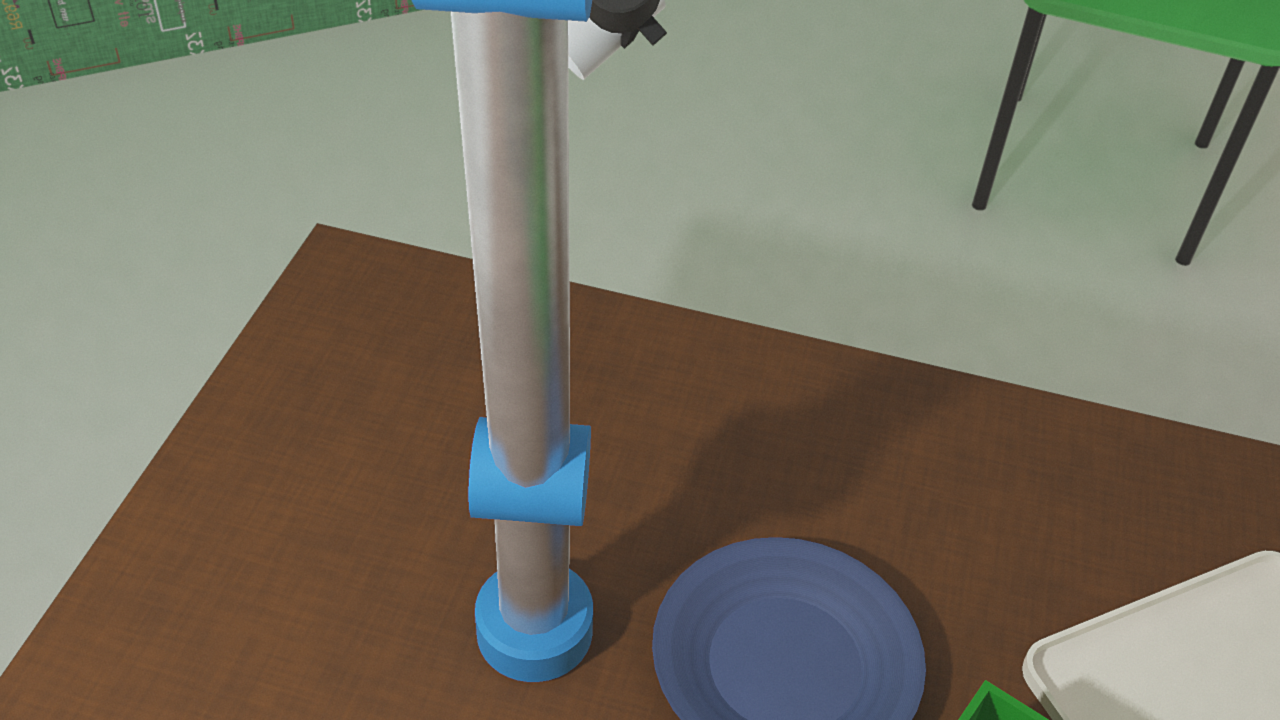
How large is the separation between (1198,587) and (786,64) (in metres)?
2.076

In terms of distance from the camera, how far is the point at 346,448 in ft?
3.328

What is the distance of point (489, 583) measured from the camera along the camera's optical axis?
35.28 inches

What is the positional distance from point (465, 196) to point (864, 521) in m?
1.675

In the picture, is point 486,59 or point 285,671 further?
point 285,671

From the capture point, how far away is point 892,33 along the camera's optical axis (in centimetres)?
297.8

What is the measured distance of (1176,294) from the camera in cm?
243.6

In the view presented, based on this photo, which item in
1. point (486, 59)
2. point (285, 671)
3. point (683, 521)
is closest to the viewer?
point (486, 59)

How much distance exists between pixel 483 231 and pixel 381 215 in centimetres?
193.9

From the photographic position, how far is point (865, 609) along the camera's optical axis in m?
0.923

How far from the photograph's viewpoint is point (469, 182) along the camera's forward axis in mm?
588

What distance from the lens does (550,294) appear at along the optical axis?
635mm

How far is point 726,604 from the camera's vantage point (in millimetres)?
927

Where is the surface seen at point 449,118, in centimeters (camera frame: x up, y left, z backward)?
(47.9, 37.8, -269.7)

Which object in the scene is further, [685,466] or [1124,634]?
[685,466]

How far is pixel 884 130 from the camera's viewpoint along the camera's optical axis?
2733 millimetres

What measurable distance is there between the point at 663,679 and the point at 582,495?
6.89 inches

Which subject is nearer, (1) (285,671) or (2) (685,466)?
(1) (285,671)

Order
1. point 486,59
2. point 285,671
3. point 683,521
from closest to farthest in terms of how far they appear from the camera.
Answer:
point 486,59 → point 285,671 → point 683,521

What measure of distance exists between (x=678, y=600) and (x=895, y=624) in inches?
5.75

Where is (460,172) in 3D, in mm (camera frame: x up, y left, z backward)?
(356, 341, -2582)

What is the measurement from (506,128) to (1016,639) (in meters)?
0.566

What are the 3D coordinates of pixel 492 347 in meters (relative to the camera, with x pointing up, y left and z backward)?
(0.006, 0.072, -0.668)
